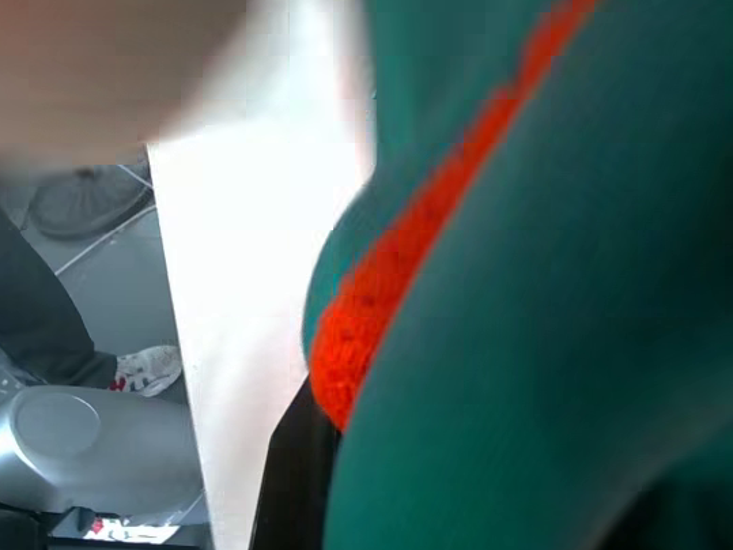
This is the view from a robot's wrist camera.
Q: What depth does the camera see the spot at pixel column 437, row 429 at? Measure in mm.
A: 55
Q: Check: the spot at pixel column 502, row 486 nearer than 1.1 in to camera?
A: No.
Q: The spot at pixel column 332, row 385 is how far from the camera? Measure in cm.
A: 6.9
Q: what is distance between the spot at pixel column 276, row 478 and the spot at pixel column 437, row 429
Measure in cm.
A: 2.2
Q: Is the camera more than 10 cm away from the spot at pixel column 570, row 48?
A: No.
